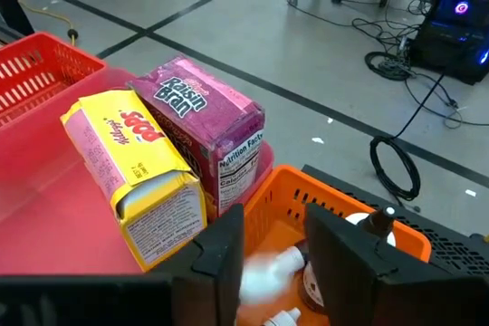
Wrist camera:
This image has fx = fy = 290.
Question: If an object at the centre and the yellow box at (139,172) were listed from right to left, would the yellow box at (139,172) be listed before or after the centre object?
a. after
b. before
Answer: a

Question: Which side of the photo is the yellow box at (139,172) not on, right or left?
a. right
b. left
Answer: a

